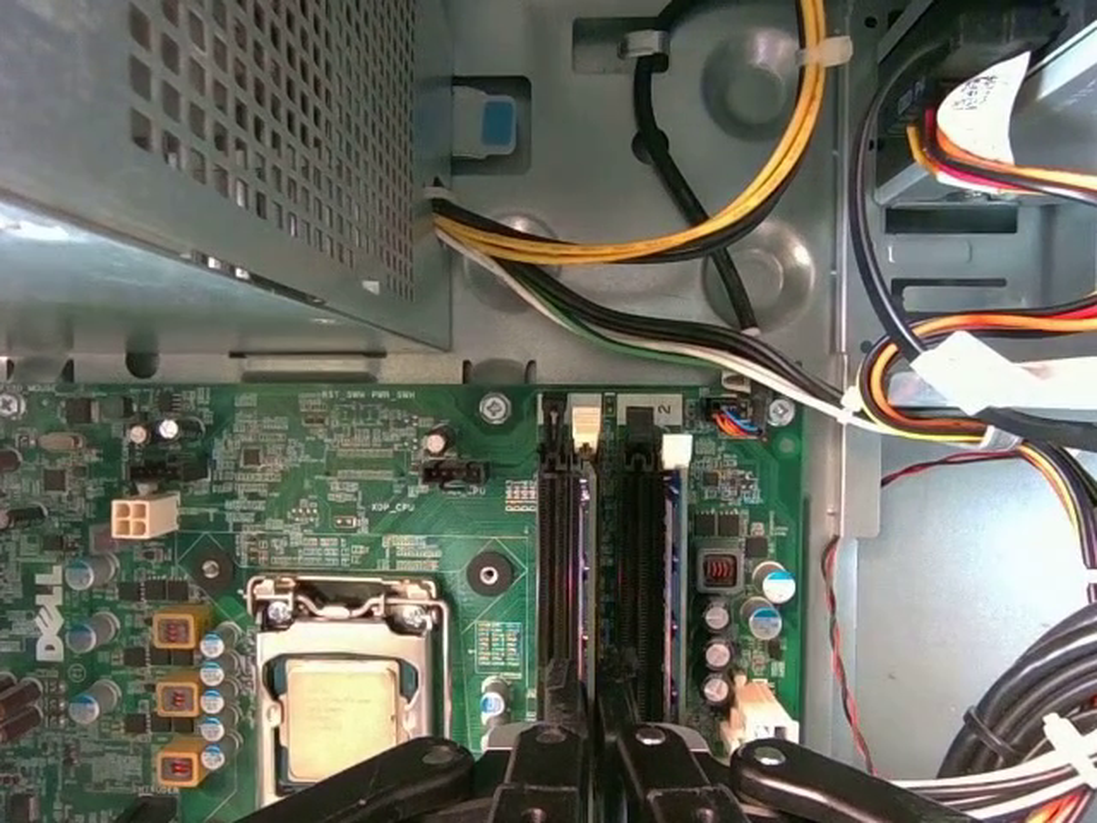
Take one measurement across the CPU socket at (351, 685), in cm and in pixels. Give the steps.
True size ≈ 4.9 cm
Endpoints: (258, 691), (449, 679)
Size in the image = √((449 - 258)² + (691 - 679)²) = 191 px
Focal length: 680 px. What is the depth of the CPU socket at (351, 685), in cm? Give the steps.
Distance from the camera = focal length · true size / size in the image = 680 · 4.9 / 191 = 17.4 cm
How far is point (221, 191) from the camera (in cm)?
6.8
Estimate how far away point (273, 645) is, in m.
0.175
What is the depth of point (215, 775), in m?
0.182
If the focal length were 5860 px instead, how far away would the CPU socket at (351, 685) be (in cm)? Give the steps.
Distance from the camera = focal length · true size / size in the image = 5860 · 4.9 / 191 = 150.3 cm
